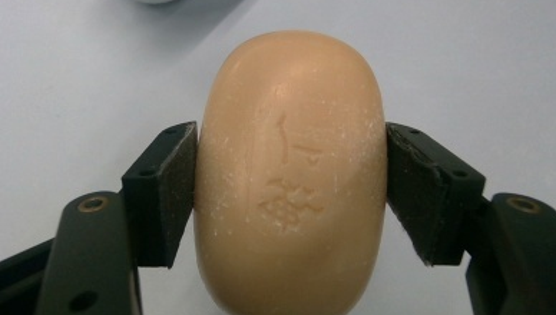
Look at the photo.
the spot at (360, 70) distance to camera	0.09 m
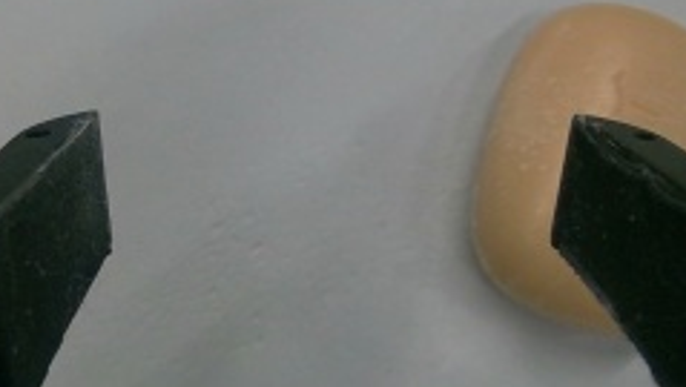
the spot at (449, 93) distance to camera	0.19 m
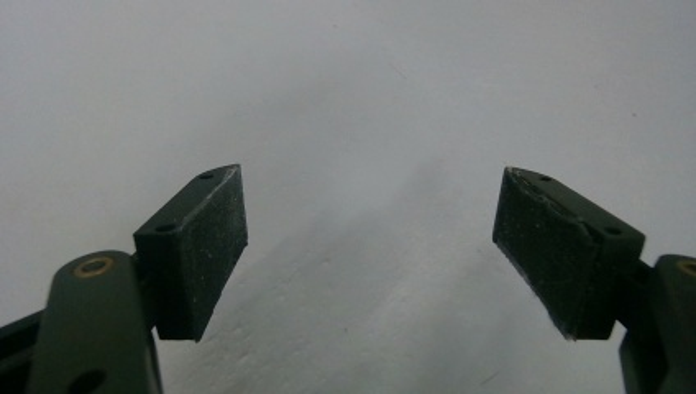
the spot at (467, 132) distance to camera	0.15 m
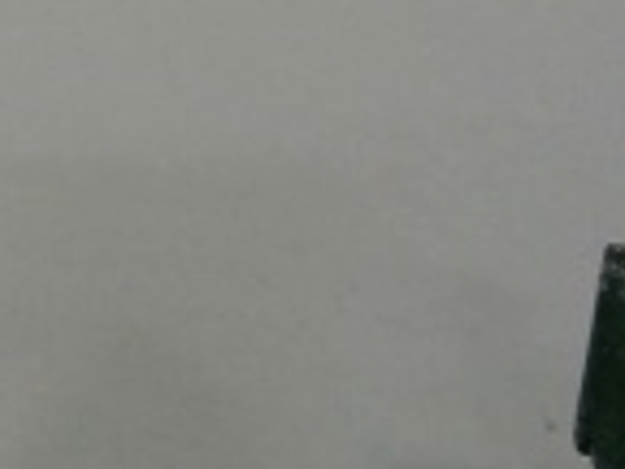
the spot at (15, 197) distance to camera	0.15 m
